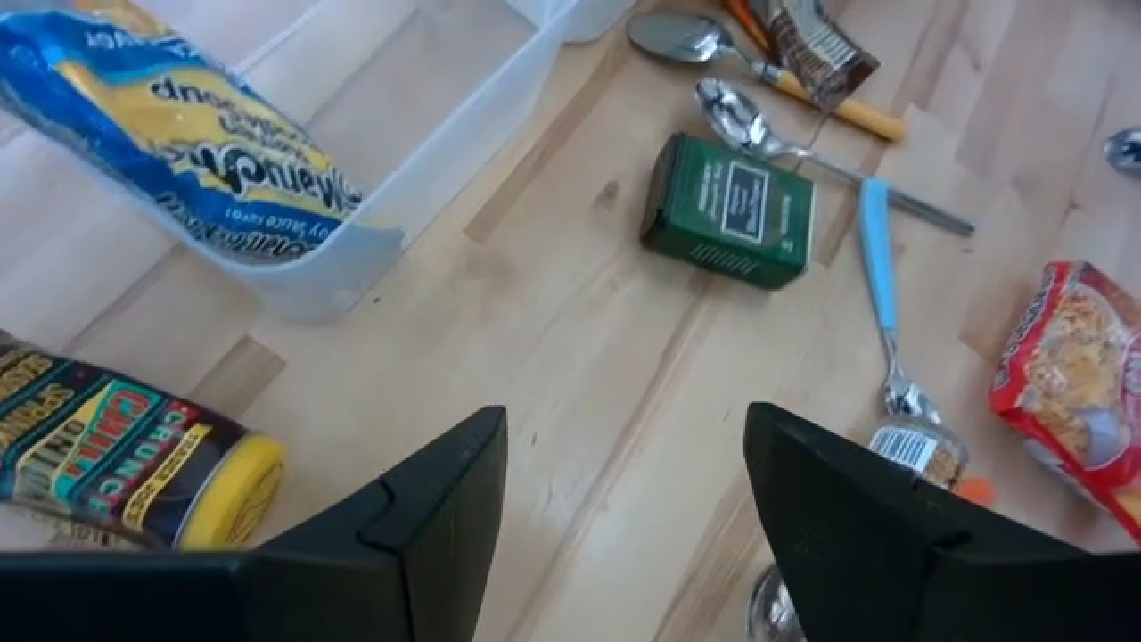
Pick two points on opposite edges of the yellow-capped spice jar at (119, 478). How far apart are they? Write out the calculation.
Real span ~ 4.9 cm
Opposite edges: (103, 531), (149, 386)
Apparent span = sqrt((149 - 103)**2 + (531 - 386)**2) = 152 px
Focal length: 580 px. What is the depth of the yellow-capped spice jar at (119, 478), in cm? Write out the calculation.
Distance from the camera = focal length * real span / apparent span = 580 * 4.9 / 152 = 18.7 cm
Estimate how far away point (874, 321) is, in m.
0.33
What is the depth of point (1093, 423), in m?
0.29
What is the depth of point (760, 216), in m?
0.29
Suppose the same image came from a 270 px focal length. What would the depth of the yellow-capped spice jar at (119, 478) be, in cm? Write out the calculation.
Distance from the camera = focal length * real span / apparent span = 270 * 4.9 / 152 = 8.7 cm
